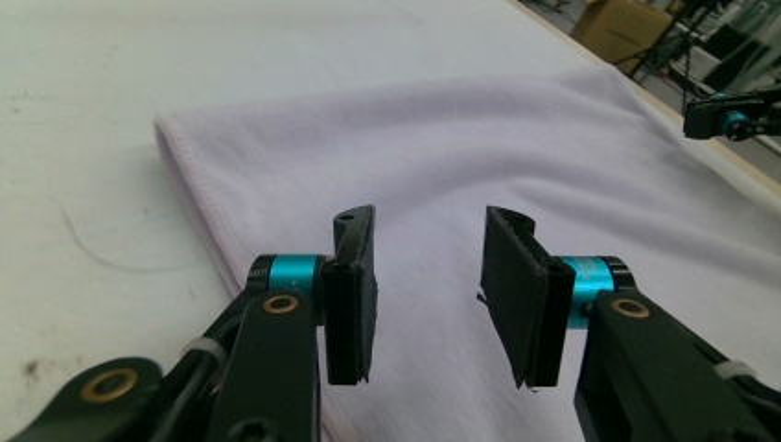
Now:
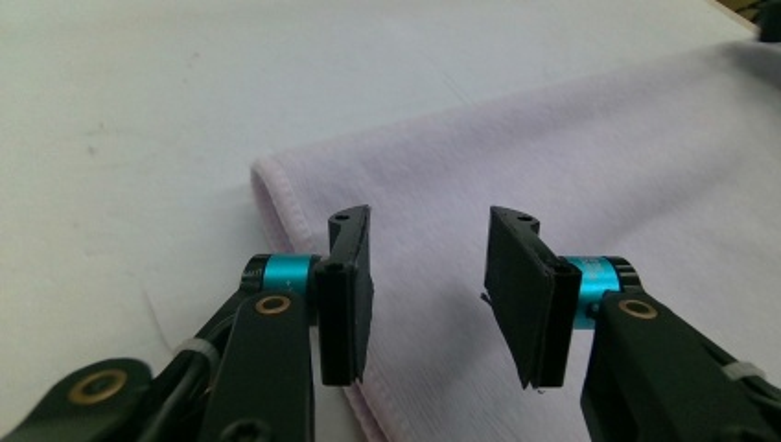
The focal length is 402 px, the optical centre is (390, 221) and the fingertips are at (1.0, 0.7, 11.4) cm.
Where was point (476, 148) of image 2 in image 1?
[344, 124]
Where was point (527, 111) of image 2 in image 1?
[392, 101]
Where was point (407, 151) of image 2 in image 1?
[285, 120]
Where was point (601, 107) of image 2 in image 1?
[456, 102]
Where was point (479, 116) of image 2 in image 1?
[350, 101]
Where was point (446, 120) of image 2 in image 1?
[322, 101]
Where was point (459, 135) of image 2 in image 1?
[331, 113]
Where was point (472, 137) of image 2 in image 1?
[342, 116]
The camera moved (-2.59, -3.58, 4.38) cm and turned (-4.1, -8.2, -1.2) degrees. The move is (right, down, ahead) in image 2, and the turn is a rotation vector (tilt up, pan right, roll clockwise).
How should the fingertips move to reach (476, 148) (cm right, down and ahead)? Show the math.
Match in image 1: (344, 124)
Lens distortion: small
Corrected for the turn = (344, 124) rotated by (4.1, 8.2, 1.2) degrees = (404, 93)
Parallax in x = 404 - 476 = -72 px
Pixels from centre = 404 - 390 = 14 px
Depth = (focal length * move right - pixels from centre * move ahead) / parallax = (402 * (-2.59) - 14 * 4.38) / (-72) = (-1041.18 - 61.32) / (-72) = -1102.5 / (-72) = 15.3 cm
Right of the camera = (x - centre x) * depth / focal length = (476 - 390) * 15.3 / 402 = 3.3 cm
Down from the camera = (y - centre y) * depth / focal length = (148 - 221) * 15.3 / 402 = -2.8 cm
Offset = (right, down, depth) - fingertips = (3.3, -2.8, 15.3) - (1.0, 0.7, 11.4) = (2.3, -3.5, 3.9) cm
Between the fingers? no
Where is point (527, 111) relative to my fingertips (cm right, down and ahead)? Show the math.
Match in image 1: (392, 101)
Lens distortion: small
Corrected for the turn = (392, 101) rotated by (4.1, 8.2, 1.2) degrees = (454, 68)
Parallax in x = 454 - 527 = -73 px
Pixels from centre = 454 - 390 = 64 px
Depth = (focal length * move right - pixels from centre * move ahead) / parallax = (402 * (-2.59) - 64 * 4.38) / (-73) = (-1041.18 - 280.32) / (-73) = -1321.5 / (-73) = 18.1 cm
Right of the camera = (x - centre x) * depth / focal length = (527 - 390) * 18.1 / 402 = 6.2 cm
Down from the camera = (y - centre y) * depth / focal length = (111 - 221) * 18.1 / 402 = -5.0 cm
Offset = (right, down, depth) - fingertips = (6.2, -5.0, 18.1) - (1.0, 0.7, 11.4) = (5.2, -5.7, 6.7) cm
Between the fingers? no
